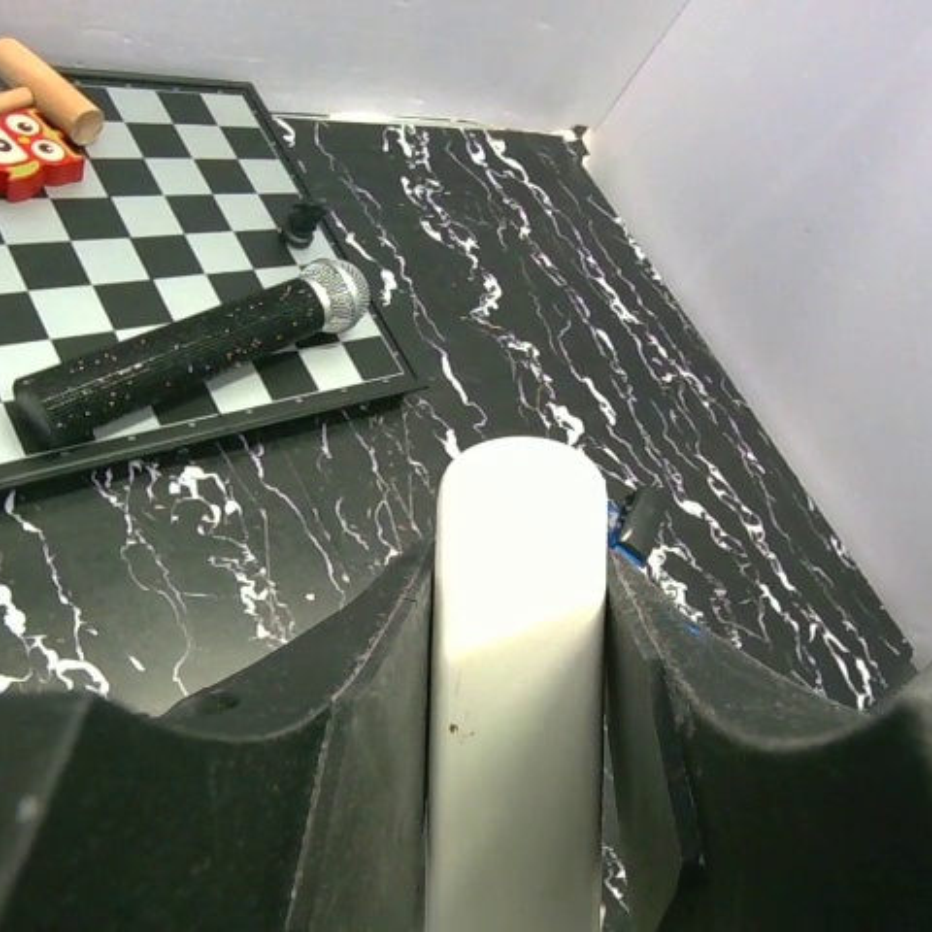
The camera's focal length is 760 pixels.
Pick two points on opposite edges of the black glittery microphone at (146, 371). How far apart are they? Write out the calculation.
Physical size ≈ 22.1 cm
Endpoints: (24, 420), (365, 284)
Size in pixels = √((365 − 24)² + (420 − 284)²) = 367 px
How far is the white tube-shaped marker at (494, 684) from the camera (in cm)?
12.1
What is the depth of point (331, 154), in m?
0.679
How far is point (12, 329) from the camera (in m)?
0.430
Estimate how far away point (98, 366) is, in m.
0.408
